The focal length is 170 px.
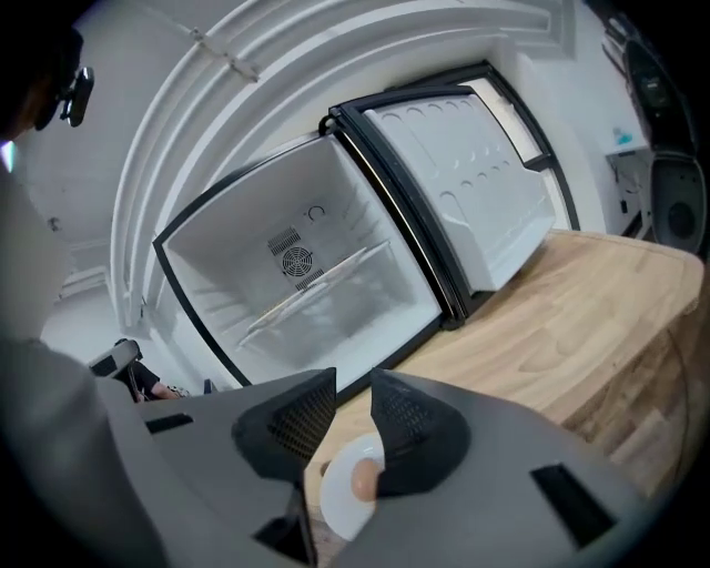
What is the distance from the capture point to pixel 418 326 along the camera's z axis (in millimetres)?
318

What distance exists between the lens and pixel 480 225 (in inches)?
10.58

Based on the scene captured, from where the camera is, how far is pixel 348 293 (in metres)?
0.491

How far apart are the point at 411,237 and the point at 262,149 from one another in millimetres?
1006

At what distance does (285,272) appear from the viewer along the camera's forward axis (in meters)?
0.447

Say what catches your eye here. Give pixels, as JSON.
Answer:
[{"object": "open fridge", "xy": [322, 276]}]

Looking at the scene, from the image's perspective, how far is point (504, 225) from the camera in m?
0.274

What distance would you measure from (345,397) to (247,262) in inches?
16.61

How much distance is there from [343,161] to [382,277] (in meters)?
0.309

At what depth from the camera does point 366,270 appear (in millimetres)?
494

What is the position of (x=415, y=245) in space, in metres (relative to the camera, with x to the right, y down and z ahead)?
(0.112, -0.075, 0.291)

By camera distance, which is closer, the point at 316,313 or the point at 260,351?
the point at 260,351

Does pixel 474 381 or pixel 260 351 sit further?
pixel 260 351

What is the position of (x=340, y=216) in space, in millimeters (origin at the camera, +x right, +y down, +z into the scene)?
(-40, -199, 453)

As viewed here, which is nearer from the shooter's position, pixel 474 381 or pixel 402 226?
pixel 474 381

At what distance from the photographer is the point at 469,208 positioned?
0.262 m

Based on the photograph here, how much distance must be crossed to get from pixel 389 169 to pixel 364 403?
1.351 ft

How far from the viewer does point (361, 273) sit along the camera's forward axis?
1.615ft
